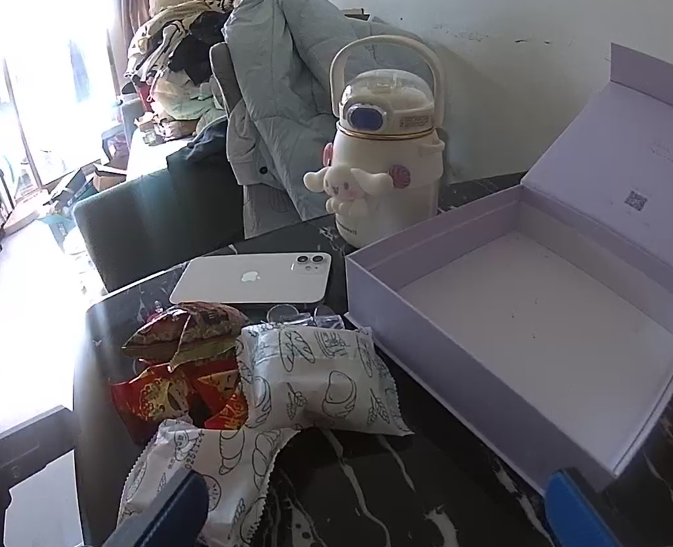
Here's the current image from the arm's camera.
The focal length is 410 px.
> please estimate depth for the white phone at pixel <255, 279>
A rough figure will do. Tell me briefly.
About 14 inches from the camera.
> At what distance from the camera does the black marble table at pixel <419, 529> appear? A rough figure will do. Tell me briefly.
Roughly 7 inches.
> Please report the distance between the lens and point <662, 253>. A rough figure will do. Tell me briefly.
Estimated at 11 inches.
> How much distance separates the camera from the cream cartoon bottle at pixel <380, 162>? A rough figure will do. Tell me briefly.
It's 12 inches away.
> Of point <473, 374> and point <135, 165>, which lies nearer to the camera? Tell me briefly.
Closer: point <473, 374>
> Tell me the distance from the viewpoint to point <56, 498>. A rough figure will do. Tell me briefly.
8 inches, roughly.
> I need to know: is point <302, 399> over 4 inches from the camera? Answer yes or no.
yes
